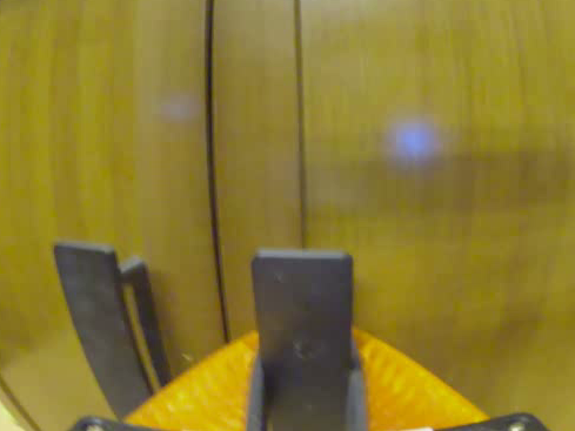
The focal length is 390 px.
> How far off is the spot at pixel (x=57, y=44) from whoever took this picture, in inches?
6.1 inches
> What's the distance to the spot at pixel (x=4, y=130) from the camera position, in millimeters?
173 millimeters
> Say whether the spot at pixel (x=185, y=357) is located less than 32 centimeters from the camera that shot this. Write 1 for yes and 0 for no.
1
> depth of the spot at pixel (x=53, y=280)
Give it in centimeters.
19.3 centimeters
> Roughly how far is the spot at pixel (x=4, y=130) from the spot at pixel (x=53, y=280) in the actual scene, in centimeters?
10.5 centimeters
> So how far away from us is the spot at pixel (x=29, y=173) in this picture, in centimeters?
17.6 centimeters
